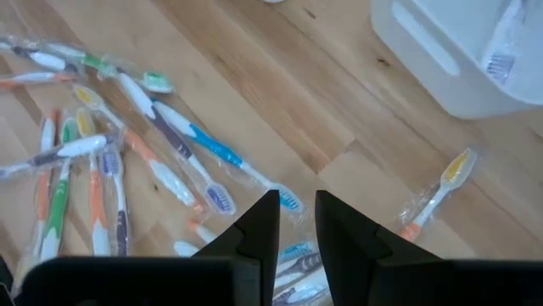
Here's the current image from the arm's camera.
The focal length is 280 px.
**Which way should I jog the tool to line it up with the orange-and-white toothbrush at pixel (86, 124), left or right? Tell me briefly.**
Left, that's it.

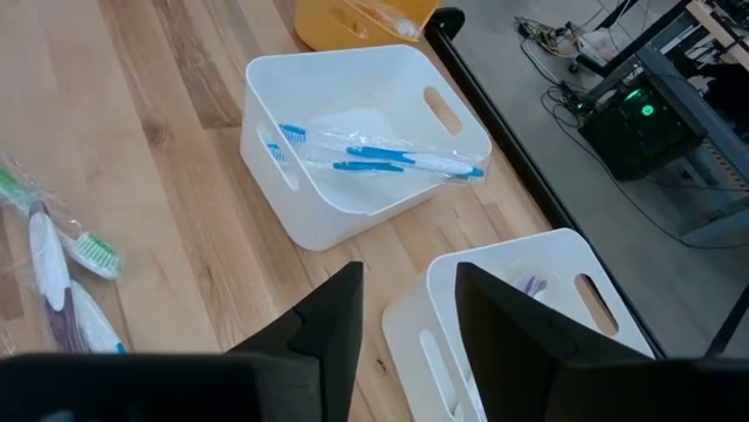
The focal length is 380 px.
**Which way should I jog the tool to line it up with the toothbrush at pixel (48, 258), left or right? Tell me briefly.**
Left, that's it.

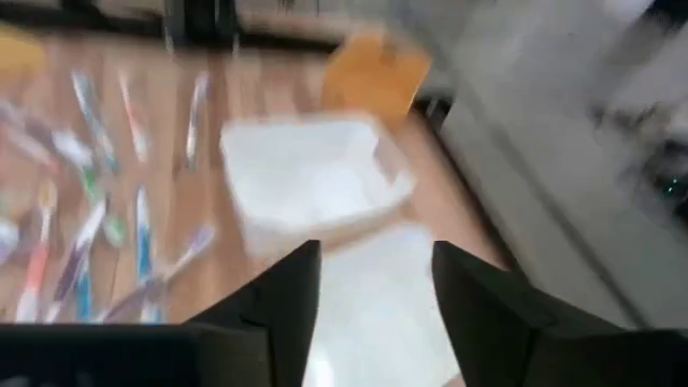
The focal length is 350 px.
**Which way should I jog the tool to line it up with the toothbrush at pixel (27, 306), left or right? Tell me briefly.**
Left, that's it.

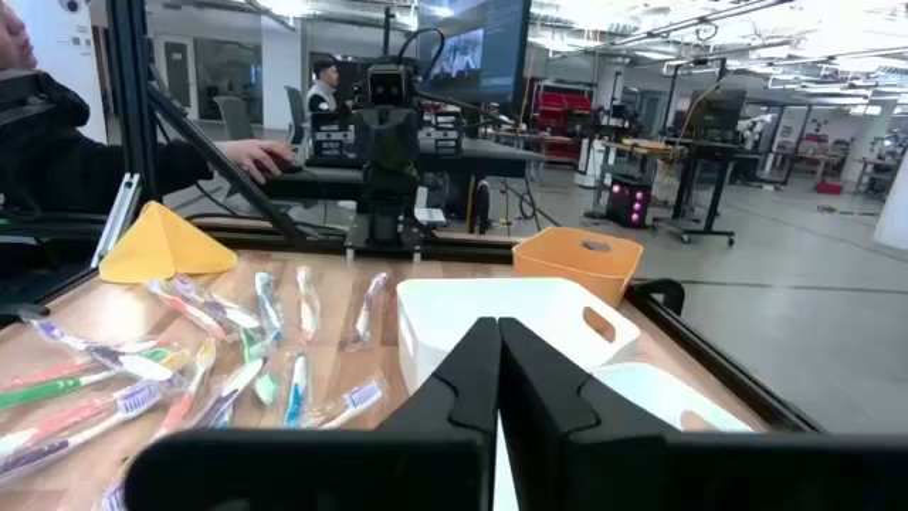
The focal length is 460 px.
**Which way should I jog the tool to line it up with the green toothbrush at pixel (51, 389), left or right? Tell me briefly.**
Left, that's it.

